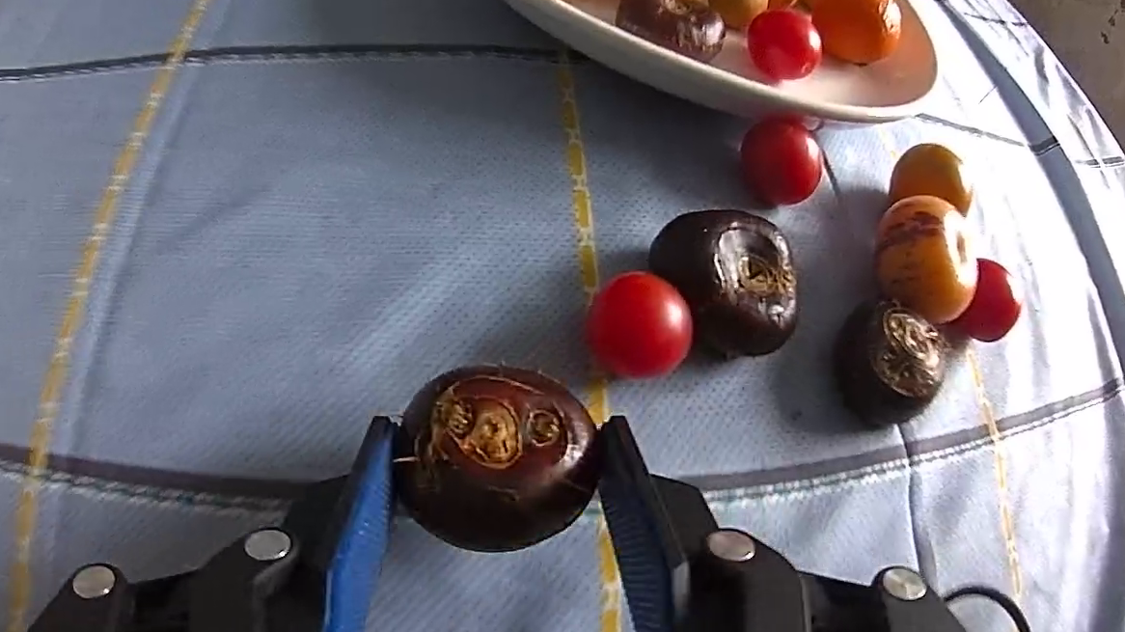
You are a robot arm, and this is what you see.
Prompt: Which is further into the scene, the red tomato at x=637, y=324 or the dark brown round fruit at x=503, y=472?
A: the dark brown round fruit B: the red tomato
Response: B: the red tomato

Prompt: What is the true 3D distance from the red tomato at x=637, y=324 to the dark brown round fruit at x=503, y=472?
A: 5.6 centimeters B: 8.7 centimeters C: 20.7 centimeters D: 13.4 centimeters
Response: A: 5.6 centimeters

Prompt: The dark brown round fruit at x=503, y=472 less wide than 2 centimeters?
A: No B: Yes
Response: A: No

